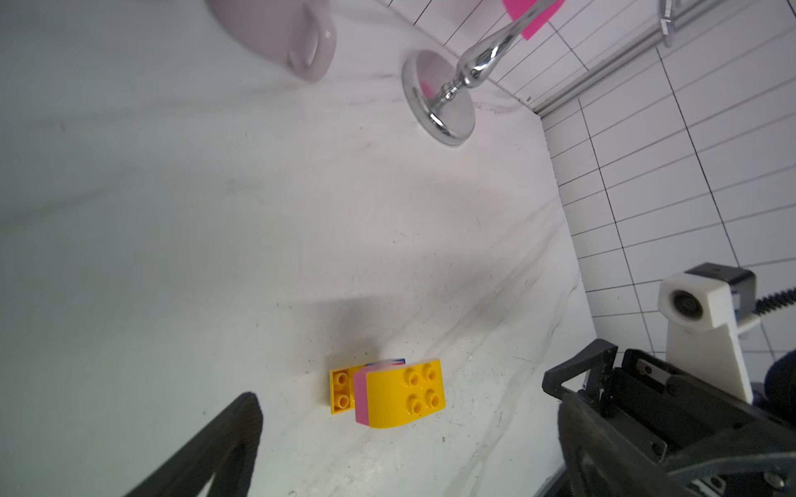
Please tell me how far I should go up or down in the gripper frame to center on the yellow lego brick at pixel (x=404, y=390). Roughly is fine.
It's 3 in down in the gripper's frame.
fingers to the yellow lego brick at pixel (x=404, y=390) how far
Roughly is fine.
Close to 4 in.
